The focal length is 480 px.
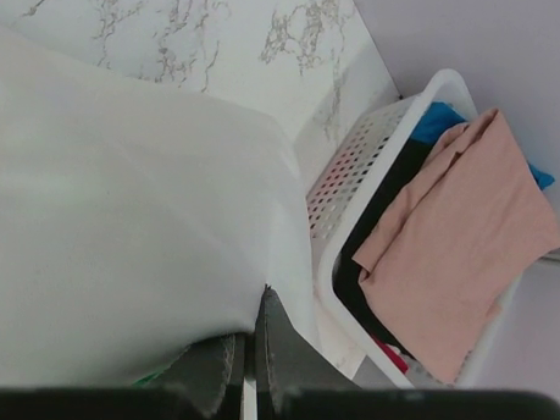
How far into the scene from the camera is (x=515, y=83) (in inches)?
19.21

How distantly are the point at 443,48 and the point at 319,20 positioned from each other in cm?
13.1

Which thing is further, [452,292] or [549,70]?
[452,292]

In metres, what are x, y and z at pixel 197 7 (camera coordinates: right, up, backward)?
(-0.068, 0.165, -0.395)

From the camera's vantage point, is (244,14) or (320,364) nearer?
(320,364)

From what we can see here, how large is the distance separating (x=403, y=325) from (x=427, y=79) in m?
0.272

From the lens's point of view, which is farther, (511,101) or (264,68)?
(511,101)

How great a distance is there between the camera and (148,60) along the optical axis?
1.220 feet

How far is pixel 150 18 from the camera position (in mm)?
370

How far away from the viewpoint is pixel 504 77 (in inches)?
19.29

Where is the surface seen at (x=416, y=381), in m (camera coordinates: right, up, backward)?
(0.175, -0.220, -0.607)

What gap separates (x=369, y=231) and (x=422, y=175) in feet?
0.235

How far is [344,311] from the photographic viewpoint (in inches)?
15.82

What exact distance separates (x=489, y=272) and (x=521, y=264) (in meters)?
0.053

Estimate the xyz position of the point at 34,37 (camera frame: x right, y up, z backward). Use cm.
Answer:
(-16.5, 11.6, -31.6)

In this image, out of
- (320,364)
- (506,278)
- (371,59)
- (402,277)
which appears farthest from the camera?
(506,278)

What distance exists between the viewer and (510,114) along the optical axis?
1.708 ft

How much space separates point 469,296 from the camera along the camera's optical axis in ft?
1.814

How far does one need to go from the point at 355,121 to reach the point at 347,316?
233mm

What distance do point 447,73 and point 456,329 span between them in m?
0.286

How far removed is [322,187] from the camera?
49.0 cm

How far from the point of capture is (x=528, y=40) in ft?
1.461

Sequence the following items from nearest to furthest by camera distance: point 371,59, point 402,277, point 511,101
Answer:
point 402,277
point 511,101
point 371,59
